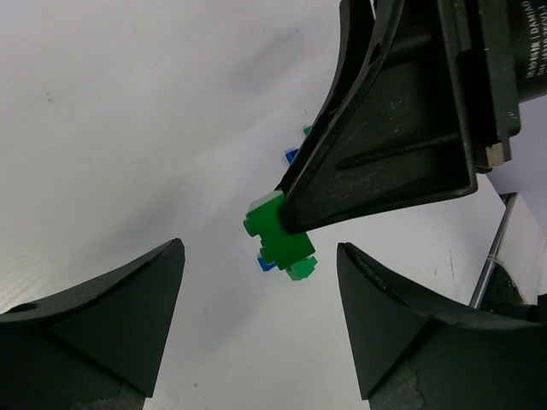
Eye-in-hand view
Q: For alignment with the green lego near (x=284, y=249), would you move the gripper left or right?
A: right
